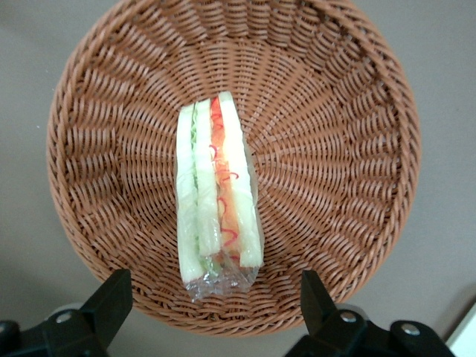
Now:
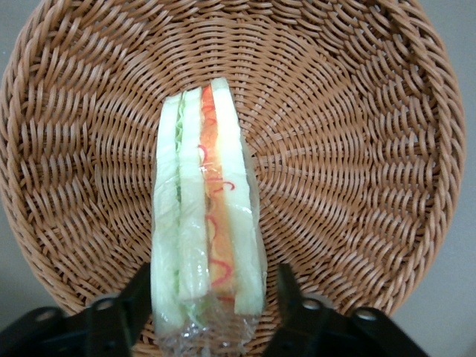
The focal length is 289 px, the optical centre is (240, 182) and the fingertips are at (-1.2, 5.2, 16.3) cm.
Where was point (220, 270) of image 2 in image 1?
[229, 235]
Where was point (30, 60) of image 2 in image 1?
[77, 80]
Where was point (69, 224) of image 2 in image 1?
[101, 211]
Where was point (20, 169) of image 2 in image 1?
[65, 165]
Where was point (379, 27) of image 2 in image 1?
[352, 51]
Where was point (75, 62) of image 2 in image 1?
[109, 80]
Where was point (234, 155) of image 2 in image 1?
[238, 153]
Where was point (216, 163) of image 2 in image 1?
[224, 158]
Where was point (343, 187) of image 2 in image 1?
[328, 180]
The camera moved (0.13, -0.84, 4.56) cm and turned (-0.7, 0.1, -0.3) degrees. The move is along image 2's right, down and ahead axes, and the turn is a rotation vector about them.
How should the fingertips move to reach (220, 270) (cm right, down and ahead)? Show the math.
Same point in image 1: (229, 235)
Lens distortion: small
Corrected for the turn = (229, 235) rotated by (0.7, -0.1, 0.3) degrees = (228, 231)
Parallax in y = 231 - 270 = -39 px
Pixels from centre = 231 - 182 = 49 px
Depth = (focal length * move down - pixels from centre * move ahead) / parallax = (289 * (-0.84) - 49 * 4.56) / (-39) = (-242.76 - 223.44) / (-39) = -466.2 / (-39) = 12.0 cm
Right of the camera = (x - centre x) * depth / focal length = (220 - 240) * 12.0 / 289 = -0.8 cm
Down from the camera = (y - centre y) * depth / focal length = (270 - 182) * 12.0 / 289 = 3.7 cm
From the fingertips = (right, down, depth) - fingertips = (-0.8, 3.7, 12.0) - (-1.2, 5.2, 16.3) = (0.4, -1.5, -4.3) cm
Would the fingertips close on that exact spot? no
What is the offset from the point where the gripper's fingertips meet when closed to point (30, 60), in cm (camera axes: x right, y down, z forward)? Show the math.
Same point in image 1: (77, 80)
Lens distortion: small
Corrected for the turn = (77, 80) rotated by (0.7, -0.1, 0.3) degrees = (76, 75)
Parallax in x = 76 - 30 = 46 px
Pixels from centre = 76 - 240 = -164 px
Depth = (focal length * move right - pixels from centre * move ahead) / parallax = (289 * 0.13 - (-164) * 4.56) / 46 = (37.57 - (-747.84)) / 46 = 785.41 / 46 = 17.1 cm
Right of the camera = (x - centre x) * depth / focal length = (30 - 240) * 17.1 / 289 = -12.4 cm
Down from the camera = (y - centre y) * depth / focal length = (60 - 182) * 17.1 / 289 = -7.2 cm
From the fingertips = (right, down, depth) - fingertips = (-12.4, -7.2, 17.1) - (-1.2, 5.2, 16.3) = (-11.2, -12.4, 0.8) cm
Would the fingertips close on that exact spot? no
